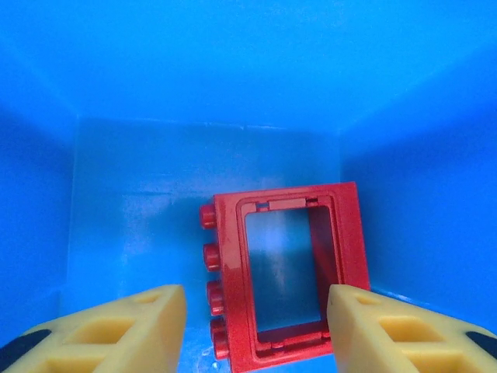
1. Sweeping your eyes across from the right edge, would the blue bin at pixel 144,108 be seen after or before the midpoint?
After.
2. To centre the red frame lego at pixel 331,205 by trimming the frame, which side should I trim, right or left?
Left.
